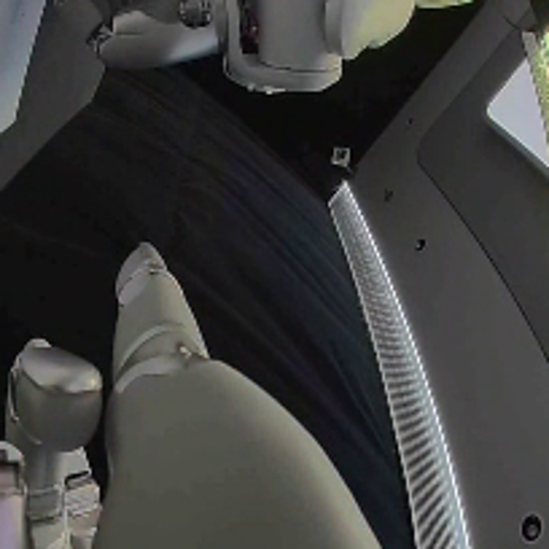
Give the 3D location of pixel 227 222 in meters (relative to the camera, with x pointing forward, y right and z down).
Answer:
(1.561, -0.191, -0.178)

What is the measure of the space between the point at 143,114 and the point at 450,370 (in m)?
1.708

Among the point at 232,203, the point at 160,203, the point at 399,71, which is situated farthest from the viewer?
the point at 399,71

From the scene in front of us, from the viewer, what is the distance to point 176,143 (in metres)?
1.685

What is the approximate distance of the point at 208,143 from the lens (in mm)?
1962

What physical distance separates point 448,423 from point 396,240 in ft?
3.530

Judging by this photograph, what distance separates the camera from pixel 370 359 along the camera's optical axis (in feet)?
6.337

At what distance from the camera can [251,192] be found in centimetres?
195.9

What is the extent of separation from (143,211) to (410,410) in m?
1.375

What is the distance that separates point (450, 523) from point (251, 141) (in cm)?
209.9

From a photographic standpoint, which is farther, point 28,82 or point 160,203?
point 160,203

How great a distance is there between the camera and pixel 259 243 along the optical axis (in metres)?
1.666

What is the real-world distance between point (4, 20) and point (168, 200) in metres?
1.114

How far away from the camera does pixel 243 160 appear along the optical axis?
7.134 ft

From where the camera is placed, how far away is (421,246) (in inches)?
87.79

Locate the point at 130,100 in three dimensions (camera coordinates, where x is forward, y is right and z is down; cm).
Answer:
(165.7, -63.1, -70.6)

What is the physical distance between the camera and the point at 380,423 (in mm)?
1639

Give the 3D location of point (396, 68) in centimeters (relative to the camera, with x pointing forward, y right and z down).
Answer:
(285.0, 101.2, -130.1)

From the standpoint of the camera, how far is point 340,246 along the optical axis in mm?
2656

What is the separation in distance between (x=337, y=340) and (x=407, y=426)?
465 mm

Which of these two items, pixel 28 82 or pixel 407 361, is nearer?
pixel 28 82

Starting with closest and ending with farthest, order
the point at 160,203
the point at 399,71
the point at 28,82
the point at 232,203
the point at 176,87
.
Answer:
the point at 28,82
the point at 160,203
the point at 232,203
the point at 176,87
the point at 399,71

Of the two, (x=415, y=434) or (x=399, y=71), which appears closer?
(x=415, y=434)
